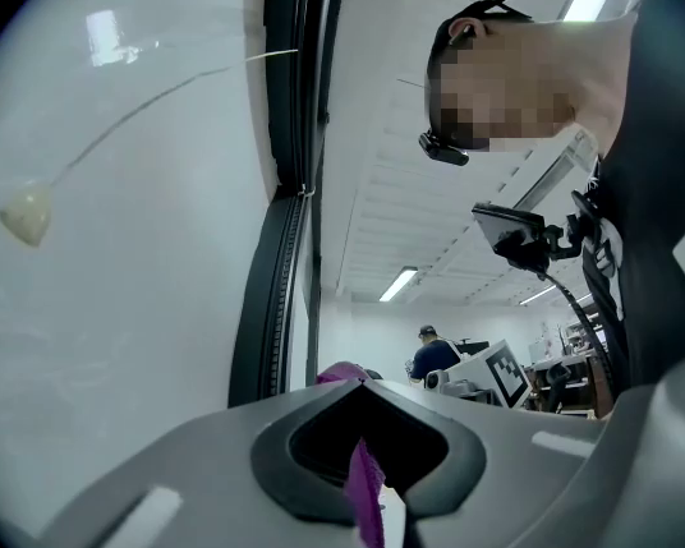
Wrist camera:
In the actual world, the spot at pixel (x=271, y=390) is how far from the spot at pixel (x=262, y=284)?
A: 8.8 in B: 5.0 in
A
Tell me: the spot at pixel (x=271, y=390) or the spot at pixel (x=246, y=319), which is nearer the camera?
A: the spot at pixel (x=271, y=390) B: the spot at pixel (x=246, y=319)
A
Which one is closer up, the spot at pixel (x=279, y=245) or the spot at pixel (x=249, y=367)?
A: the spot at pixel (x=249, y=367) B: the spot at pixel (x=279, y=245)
A
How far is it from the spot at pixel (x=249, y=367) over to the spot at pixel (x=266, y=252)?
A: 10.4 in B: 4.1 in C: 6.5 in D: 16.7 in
A
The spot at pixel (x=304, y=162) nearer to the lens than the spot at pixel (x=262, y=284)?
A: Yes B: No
B
